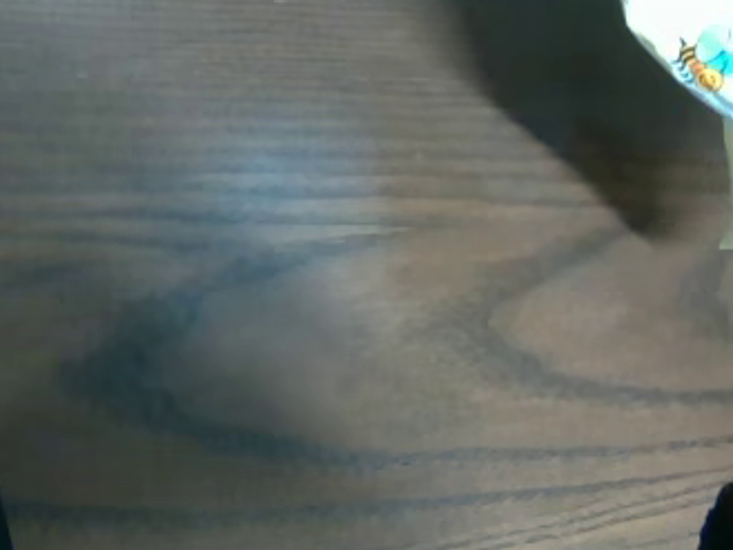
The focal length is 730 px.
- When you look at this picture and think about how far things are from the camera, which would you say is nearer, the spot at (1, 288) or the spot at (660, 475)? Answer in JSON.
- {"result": "spot at (1, 288)"}
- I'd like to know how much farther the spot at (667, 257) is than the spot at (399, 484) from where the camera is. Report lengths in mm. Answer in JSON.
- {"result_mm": 64}
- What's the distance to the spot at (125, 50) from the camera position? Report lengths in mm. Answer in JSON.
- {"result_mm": 236}
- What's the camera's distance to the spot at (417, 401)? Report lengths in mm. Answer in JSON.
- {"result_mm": 222}
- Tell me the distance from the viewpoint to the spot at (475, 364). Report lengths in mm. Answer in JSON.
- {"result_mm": 233}
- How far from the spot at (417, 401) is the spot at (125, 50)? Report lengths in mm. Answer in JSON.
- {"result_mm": 148}
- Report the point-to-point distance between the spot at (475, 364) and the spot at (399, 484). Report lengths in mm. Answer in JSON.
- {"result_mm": 47}
